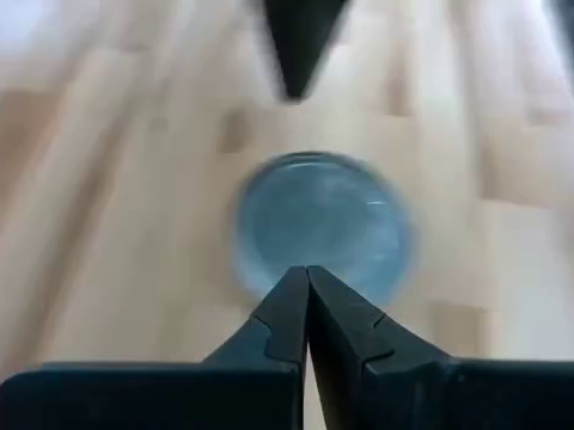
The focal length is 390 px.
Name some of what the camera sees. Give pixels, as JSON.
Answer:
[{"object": "wrists", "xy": [307, 341]}]

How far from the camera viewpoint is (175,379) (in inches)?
1.35

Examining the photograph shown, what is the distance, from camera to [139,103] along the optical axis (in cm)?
24.5

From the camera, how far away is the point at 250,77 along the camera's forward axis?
10.52 inches

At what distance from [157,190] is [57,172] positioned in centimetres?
5.7

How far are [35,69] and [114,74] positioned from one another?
5.1 centimetres

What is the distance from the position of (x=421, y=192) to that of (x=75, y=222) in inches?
7.82

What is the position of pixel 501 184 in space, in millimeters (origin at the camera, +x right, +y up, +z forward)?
(136, 19, 249)

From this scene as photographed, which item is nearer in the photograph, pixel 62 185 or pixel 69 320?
pixel 69 320

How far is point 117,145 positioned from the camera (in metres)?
0.23

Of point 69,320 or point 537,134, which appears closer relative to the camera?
point 69,320

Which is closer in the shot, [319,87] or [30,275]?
[30,275]

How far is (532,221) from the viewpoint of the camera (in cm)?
23.8

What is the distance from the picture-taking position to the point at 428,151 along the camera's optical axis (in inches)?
10.04

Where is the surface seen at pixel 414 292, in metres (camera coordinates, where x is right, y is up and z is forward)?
(0.067, -0.041, 0.208)

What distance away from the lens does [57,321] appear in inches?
7.01

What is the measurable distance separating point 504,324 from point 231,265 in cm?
14.7

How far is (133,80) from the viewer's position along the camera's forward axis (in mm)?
253
